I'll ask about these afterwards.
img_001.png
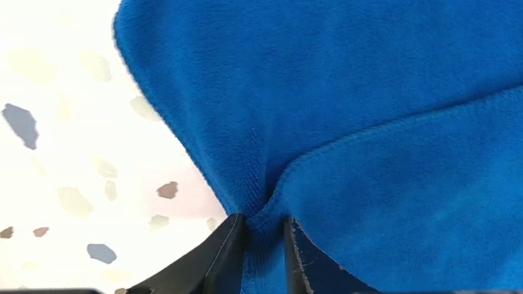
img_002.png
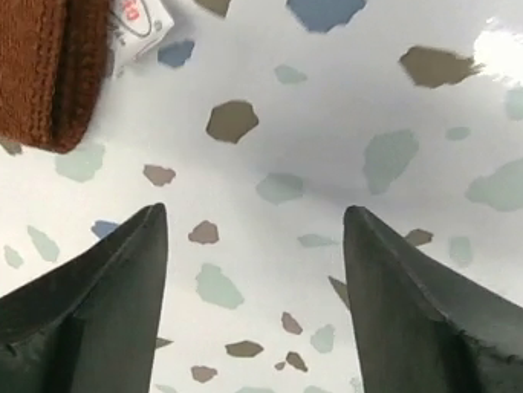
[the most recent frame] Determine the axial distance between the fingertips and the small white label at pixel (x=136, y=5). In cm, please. 4.8
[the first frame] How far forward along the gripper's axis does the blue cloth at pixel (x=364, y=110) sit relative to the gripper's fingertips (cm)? 4.3
